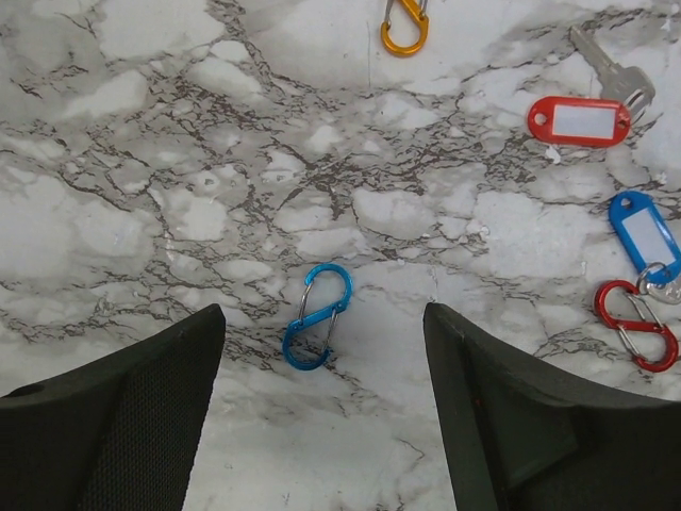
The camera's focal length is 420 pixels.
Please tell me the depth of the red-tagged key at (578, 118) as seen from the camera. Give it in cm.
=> ~20.1 centimetres
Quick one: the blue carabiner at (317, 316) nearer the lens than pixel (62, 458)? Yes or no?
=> No
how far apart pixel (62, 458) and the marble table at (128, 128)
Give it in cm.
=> ~17.5 centimetres
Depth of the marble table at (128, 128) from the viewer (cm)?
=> ~19.7 centimetres
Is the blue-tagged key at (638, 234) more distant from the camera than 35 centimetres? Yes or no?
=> No
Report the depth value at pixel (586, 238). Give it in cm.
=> ~20.3 centimetres
